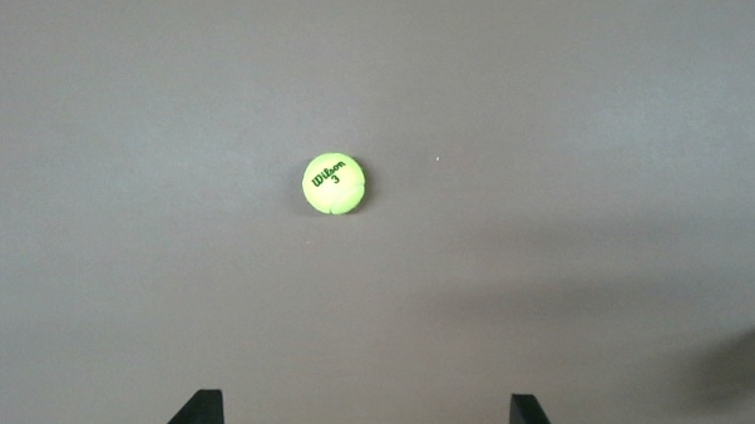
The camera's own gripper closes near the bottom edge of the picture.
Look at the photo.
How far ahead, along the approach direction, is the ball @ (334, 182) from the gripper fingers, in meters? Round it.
0.37

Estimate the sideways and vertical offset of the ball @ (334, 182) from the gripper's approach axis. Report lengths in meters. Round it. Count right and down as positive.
[-0.06, -0.09]

